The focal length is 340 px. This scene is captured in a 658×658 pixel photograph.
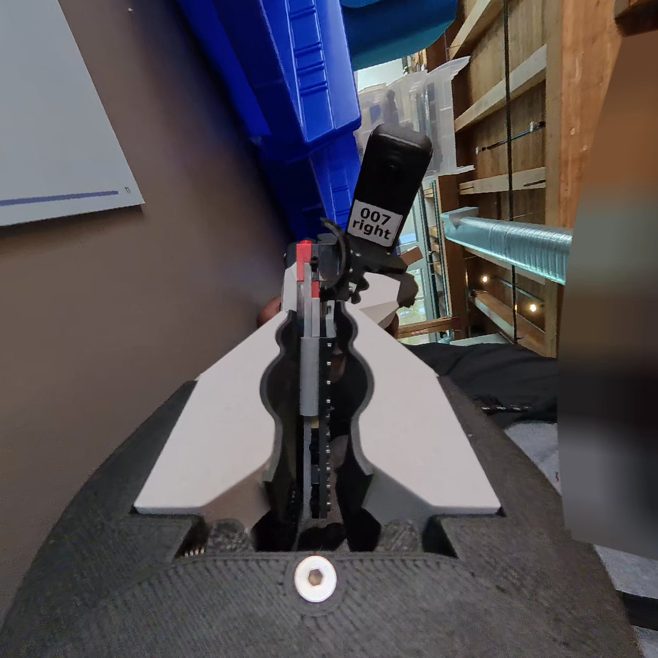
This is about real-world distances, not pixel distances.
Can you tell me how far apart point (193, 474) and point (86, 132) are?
12.2 centimetres

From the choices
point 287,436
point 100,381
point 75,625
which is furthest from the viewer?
point 287,436

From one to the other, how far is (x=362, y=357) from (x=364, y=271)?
15.8cm

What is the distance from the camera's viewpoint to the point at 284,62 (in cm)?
33.4

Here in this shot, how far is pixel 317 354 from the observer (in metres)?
0.137

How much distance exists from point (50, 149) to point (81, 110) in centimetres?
2.7

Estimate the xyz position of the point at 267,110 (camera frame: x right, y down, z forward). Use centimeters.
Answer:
(-4.8, -16.7, 27.2)

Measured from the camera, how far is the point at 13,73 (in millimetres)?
95

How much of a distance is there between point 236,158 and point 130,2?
0.118 m

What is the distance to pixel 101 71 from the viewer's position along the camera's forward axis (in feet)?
0.443

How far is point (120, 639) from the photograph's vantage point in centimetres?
4.1

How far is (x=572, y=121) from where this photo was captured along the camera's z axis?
3.260 meters

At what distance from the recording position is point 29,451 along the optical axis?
7.8cm

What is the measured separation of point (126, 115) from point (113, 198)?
48mm

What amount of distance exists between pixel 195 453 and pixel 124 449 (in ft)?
0.052

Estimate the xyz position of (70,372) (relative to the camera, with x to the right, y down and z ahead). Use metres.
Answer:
(-0.073, 0.013, 0.093)

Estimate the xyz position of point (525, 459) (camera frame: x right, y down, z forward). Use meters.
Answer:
(0.042, 0.028, 0.073)

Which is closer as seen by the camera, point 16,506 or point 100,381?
point 16,506

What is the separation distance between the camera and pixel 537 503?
0.210 ft

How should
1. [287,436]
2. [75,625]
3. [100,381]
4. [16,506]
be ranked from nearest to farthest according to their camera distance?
[75,625] < [16,506] < [100,381] < [287,436]

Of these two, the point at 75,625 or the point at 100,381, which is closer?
the point at 75,625

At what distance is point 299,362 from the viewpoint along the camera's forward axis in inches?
5.46
